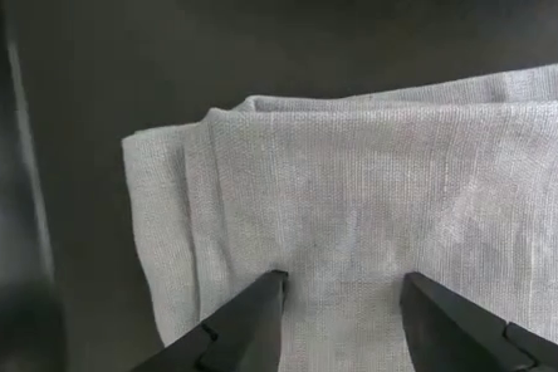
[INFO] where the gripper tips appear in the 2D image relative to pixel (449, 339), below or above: above
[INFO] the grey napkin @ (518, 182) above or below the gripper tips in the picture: above
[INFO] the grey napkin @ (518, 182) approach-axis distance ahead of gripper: 7 millimetres
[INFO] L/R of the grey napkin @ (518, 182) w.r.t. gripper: right
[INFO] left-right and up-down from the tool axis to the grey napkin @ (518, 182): right: 43 millimetres and up: 30 millimetres
